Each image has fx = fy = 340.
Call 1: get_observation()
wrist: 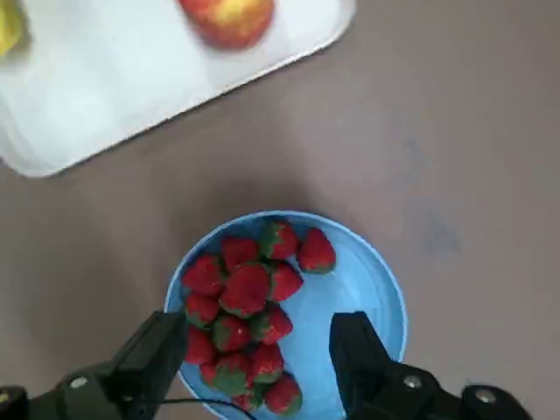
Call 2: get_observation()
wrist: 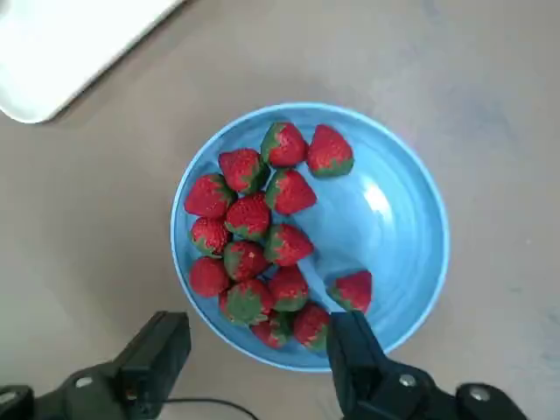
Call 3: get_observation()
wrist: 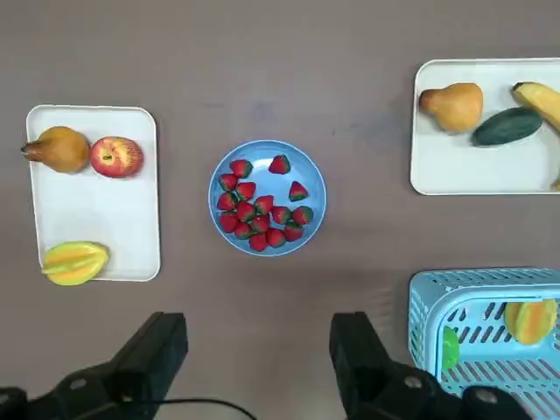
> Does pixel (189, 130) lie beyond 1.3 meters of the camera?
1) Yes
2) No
2)
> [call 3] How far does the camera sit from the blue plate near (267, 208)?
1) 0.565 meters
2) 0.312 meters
1)
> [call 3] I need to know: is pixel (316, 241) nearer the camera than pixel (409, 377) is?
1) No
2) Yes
1)
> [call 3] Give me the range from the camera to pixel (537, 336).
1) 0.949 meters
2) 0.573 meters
2)
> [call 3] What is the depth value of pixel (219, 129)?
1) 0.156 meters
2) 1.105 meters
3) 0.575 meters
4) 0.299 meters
3)
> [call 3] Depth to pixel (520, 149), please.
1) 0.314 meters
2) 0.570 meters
2)
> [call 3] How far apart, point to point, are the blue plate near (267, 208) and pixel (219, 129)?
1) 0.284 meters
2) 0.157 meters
2)
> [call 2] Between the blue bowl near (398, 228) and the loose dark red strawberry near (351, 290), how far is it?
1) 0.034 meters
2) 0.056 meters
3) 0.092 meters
2)
